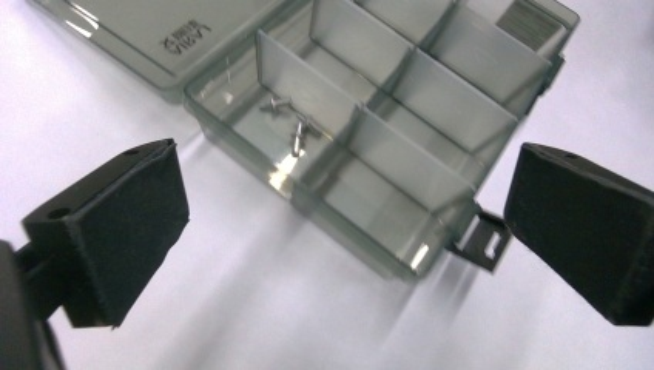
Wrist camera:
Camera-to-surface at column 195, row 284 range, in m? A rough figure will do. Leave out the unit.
0.16
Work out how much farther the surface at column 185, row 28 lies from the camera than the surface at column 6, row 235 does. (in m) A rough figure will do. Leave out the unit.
0.03
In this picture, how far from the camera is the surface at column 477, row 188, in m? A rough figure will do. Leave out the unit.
0.15
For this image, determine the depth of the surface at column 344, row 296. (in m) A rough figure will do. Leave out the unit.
0.17
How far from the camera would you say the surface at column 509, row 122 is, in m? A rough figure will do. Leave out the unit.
0.17
